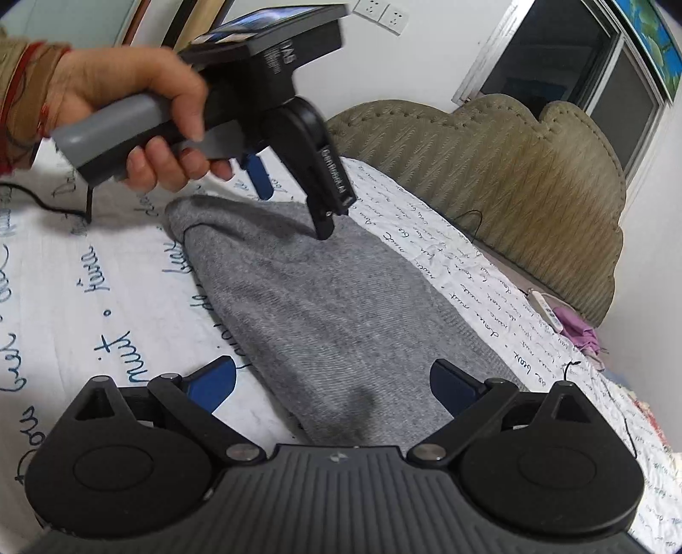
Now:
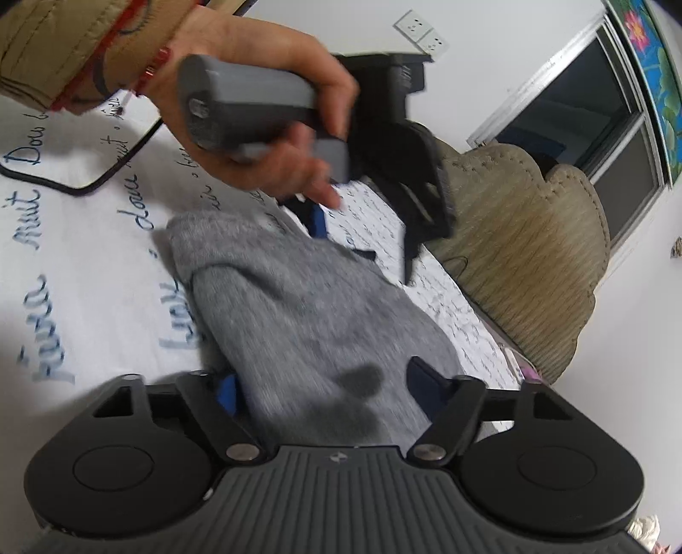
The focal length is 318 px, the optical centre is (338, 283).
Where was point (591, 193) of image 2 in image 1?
[589, 124]
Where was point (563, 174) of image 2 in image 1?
[556, 111]
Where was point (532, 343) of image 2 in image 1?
[568, 285]
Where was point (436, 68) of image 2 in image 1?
[404, 40]
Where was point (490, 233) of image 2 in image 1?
[497, 183]
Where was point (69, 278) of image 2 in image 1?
[109, 248]
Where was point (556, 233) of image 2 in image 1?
[564, 170]
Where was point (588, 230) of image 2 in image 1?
[596, 162]
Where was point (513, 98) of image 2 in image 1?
[486, 49]
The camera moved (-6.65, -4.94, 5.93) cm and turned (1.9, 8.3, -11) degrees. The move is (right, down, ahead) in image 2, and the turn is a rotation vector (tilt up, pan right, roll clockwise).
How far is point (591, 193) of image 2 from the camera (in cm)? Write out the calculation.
In image 1: (589, 124)
Lens distortion: too large to triangulate
Depth by eye: about 102.3 cm
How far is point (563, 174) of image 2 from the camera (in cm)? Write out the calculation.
In image 1: (556, 111)
Lens distortion: too large to triangulate
Depth by eye: about 96.5 cm
